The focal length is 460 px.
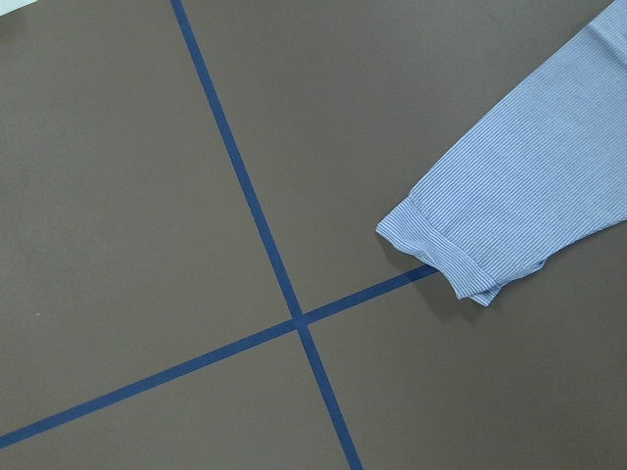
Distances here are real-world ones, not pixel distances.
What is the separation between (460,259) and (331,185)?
0.132 m

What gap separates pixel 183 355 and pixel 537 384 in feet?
1.005

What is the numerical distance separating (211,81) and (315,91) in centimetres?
10.2

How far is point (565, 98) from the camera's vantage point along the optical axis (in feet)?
1.384

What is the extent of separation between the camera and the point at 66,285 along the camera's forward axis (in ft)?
1.361

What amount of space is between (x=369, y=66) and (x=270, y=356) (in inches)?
11.23

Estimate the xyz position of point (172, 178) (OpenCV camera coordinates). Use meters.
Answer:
(-0.132, -0.055, 0.426)

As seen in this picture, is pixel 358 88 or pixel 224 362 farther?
pixel 358 88

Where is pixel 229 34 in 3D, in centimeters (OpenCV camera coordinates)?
(-8.2, -19.8, 44.4)

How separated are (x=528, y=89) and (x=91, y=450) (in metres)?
0.509

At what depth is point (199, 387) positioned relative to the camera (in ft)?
1.303

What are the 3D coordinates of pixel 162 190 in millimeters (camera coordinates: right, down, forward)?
(-141, -44, 425)

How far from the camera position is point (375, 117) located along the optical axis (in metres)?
0.427

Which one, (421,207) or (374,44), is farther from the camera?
(374,44)

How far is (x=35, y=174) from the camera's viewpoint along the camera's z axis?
43.1 centimetres

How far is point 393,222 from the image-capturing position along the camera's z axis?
0.404 metres

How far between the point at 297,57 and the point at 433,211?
0.646 feet

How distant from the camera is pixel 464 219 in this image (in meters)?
0.407

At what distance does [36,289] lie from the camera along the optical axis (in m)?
0.415

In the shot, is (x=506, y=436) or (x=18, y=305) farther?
(x=18, y=305)

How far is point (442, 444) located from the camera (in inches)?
15.10
